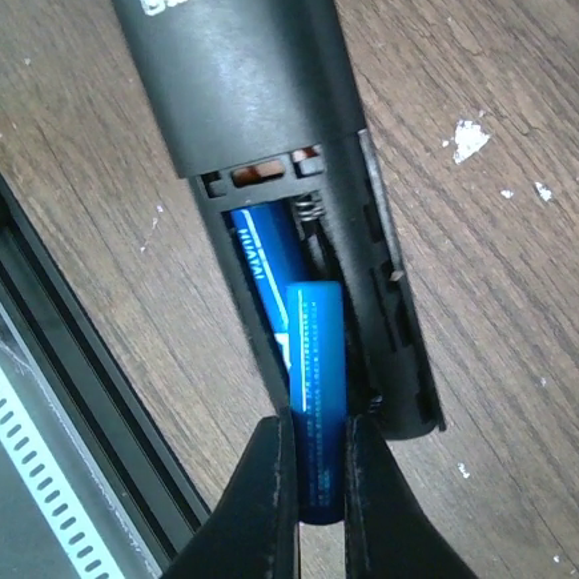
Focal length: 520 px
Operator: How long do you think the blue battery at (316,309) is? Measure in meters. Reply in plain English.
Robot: End to end, the blue battery at (316,309) spans about 0.042 m.
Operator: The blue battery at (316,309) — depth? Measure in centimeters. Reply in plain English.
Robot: The estimated depth of the blue battery at (316,309) from the camera is 9.2 cm.
